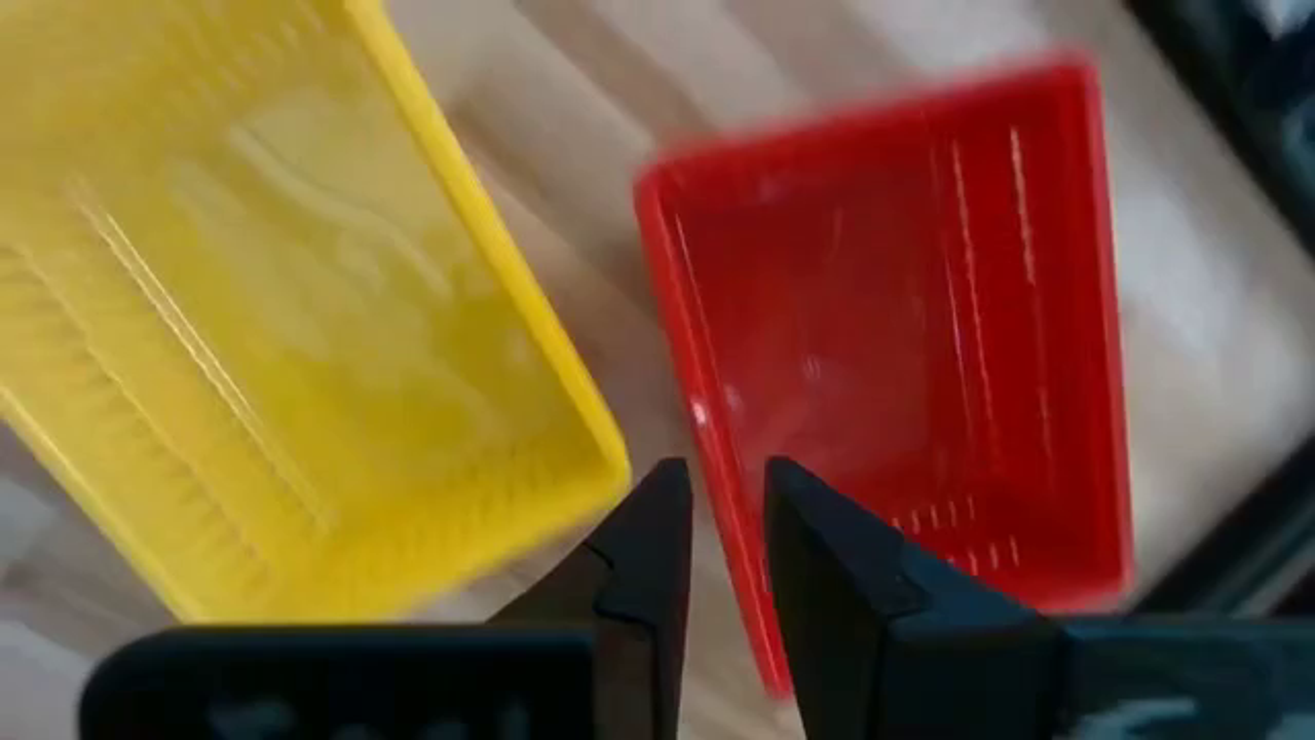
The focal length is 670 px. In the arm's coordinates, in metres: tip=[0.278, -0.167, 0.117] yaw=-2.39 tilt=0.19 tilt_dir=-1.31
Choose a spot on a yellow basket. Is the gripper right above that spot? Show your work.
Yellow basket: at (303, 401)
Spot straight below the gripper: (667, 356)
Error right in the picture: about -0.121 m
Error up in the picture: about -0.013 m
Picture right, in the arm's axes = (cos(yaw), sin(yaw)) = (cos(-2.39), sin(-2.39)) = (-0.731, -0.683)
Picture up, in the arm's axes = (-sin(yaw), cos(yaw)) = (0.683, -0.731)
Move = error right * picture right + error up * picture up = -0.121 * (-0.731, -0.683) + (-0.013) * (0.683, -0.731) = (0.080, 0.092) m
Target = tip + move = (0.278, -0.167) + (0.080, 0.092) = (0.358, -0.075) m
Distance to move = sqrt(0.080^2 + 0.092^2) = 0.122 m
Lined up (within 0.02 m)? 0.122 >= 0.02, so no
